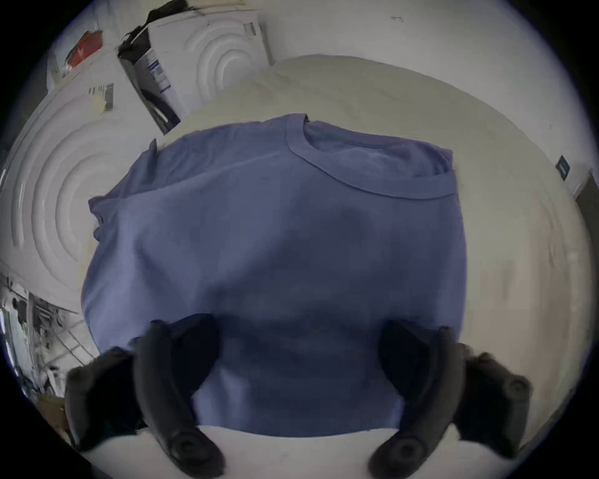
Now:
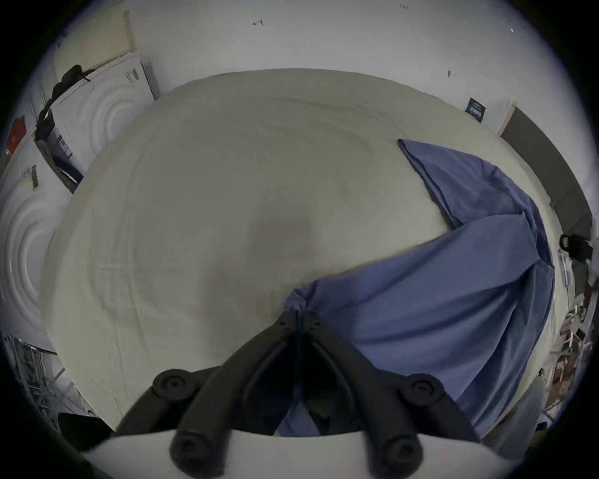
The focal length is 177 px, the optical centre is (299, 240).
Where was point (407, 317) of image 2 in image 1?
out of view
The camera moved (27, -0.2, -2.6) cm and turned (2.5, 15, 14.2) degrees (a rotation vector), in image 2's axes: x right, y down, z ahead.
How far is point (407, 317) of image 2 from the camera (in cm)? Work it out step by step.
Match in image 1: out of view, so can't triangulate
Depth ≈ 12.8 cm
